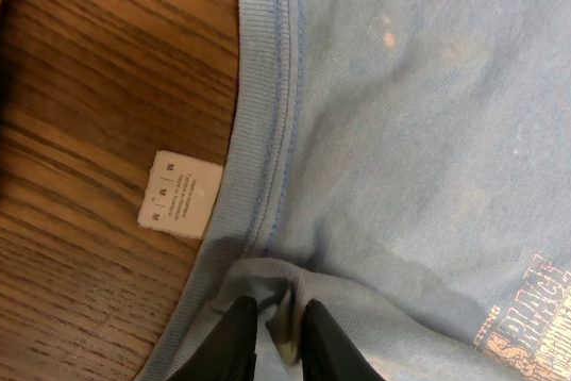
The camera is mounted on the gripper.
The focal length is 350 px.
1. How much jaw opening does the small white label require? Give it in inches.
0.9 inches
